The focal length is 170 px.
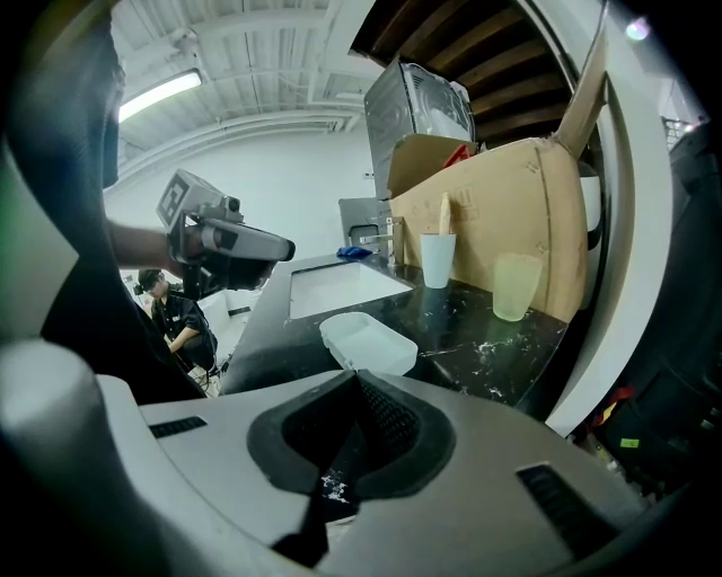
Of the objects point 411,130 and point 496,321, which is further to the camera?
point 411,130

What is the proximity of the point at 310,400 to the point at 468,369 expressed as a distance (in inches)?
6.93

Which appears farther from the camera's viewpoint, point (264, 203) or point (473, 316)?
point (264, 203)

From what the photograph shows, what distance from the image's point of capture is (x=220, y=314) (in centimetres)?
189.1

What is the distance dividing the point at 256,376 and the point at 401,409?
0.192 m

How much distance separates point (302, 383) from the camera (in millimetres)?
83

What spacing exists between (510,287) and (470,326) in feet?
0.290

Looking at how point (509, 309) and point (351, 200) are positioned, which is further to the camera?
point (351, 200)

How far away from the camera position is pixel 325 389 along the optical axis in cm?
8.1

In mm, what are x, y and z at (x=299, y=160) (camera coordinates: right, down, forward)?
(-881, -1799, 2056)

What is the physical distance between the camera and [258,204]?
2023 mm

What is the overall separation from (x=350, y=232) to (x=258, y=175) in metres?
1.562

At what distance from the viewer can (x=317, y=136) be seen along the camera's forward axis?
2034 mm

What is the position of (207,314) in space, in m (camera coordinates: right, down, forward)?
(-1.796, 0.344, 1.582)

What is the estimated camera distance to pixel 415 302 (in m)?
0.328

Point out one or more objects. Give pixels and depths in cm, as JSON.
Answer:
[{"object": "dish", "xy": [368, 342], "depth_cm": 23.0}]

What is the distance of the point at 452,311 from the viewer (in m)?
0.280

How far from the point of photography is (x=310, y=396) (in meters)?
0.071
